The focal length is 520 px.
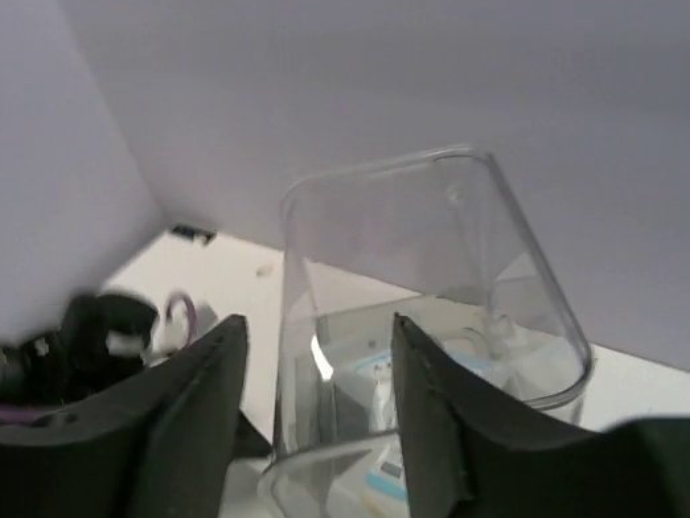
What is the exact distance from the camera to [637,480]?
0.112 ft

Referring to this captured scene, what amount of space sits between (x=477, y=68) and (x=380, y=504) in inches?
15.74

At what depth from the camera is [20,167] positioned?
79.9 centimetres

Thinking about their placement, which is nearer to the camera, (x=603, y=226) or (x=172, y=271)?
(x=603, y=226)

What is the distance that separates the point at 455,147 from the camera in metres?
0.57

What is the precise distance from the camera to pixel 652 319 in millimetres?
570

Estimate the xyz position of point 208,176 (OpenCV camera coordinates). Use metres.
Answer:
(-0.231, -0.139, 0.875)

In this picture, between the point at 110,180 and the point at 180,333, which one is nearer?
the point at 180,333

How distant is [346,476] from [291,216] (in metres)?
0.22

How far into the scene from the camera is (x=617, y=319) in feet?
1.95

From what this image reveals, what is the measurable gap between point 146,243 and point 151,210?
6.6 cm

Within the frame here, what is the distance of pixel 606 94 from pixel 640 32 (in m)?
0.06

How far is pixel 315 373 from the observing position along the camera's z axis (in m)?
0.49

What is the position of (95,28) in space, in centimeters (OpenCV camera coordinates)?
(-37.8, -35.0, 78.3)

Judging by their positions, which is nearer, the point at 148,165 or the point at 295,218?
the point at 295,218

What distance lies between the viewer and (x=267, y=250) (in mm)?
903

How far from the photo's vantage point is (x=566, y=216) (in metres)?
0.55

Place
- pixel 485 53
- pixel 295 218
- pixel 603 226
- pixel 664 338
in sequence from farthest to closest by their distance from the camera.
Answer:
pixel 664 338 → pixel 603 226 → pixel 485 53 → pixel 295 218

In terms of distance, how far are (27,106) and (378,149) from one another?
0.56m

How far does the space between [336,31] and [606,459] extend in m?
0.59

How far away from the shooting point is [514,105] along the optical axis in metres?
0.51

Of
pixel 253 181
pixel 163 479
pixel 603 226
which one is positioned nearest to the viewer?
pixel 163 479

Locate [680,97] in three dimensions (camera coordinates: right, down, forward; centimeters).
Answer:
(27.4, -13.2, 42.3)
